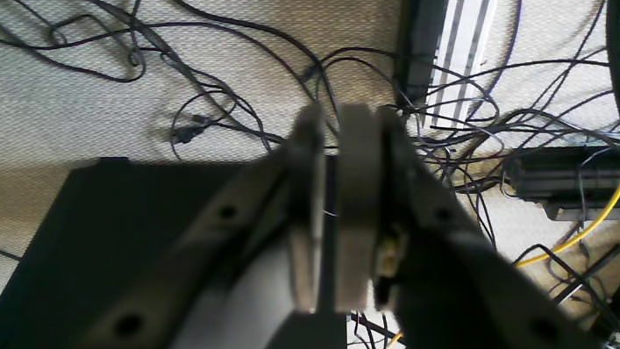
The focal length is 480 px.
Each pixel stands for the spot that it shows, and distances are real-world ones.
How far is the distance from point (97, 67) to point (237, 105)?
0.211m

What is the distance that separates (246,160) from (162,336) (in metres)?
0.784

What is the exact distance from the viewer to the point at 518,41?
0.658 m

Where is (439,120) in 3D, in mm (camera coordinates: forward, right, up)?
(736, 204, 85)

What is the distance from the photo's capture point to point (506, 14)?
62.9 centimetres

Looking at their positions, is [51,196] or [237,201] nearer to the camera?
[237,201]

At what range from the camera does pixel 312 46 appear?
2.220 ft

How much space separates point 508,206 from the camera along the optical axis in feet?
2.853

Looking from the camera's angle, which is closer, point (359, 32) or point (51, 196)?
point (359, 32)

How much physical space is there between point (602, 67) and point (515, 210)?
0.304 m

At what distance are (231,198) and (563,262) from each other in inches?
41.75

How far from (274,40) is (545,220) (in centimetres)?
61.2

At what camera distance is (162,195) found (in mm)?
783

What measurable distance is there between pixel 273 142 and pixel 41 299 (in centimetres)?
39.5

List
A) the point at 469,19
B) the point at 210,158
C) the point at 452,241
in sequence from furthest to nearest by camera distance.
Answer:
the point at 210,158
the point at 469,19
the point at 452,241

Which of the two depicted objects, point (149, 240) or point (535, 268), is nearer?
point (149, 240)

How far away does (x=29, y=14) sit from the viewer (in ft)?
2.233

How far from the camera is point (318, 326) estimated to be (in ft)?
2.113

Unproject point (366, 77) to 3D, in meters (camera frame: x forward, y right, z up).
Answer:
(0.705, 0.084, 0.144)

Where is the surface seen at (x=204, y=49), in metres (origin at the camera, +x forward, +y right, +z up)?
(0.699, -0.151, 0.181)

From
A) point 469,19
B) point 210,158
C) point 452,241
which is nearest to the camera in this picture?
point 452,241

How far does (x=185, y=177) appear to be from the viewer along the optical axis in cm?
82.0

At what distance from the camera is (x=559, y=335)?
0.060 m
